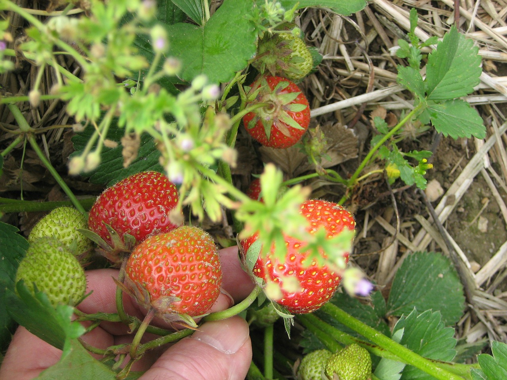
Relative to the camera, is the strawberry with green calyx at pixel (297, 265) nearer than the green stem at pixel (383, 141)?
Yes.
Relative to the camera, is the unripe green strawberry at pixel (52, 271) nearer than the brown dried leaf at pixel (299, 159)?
Yes.
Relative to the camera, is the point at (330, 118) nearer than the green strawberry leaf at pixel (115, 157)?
No.
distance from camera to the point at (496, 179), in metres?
0.286 metres.
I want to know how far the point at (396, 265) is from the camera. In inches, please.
11.2 inches.
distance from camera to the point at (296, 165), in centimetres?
27.9 centimetres.
